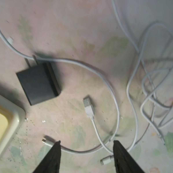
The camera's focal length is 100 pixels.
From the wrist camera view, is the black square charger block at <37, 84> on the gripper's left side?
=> Yes.
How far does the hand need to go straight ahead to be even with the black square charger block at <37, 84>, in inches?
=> 2.7
